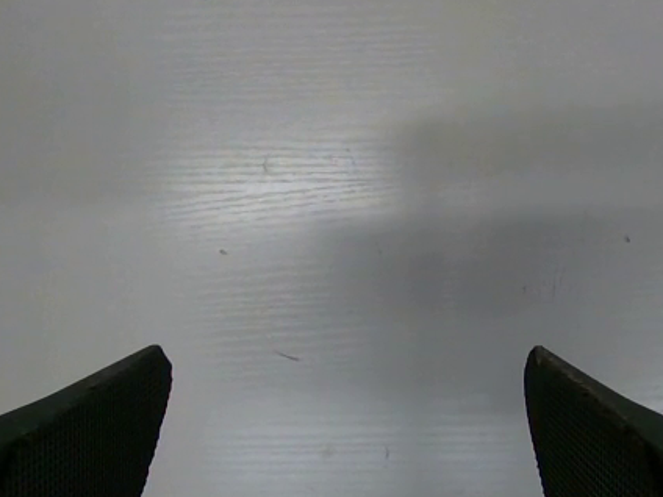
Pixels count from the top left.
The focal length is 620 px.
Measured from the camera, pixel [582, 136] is 26 cm away.
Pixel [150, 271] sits 29 cm from the camera.
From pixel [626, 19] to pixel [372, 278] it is 15 cm.
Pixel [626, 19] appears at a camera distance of 26 cm.
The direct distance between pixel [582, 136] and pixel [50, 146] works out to 24 cm.
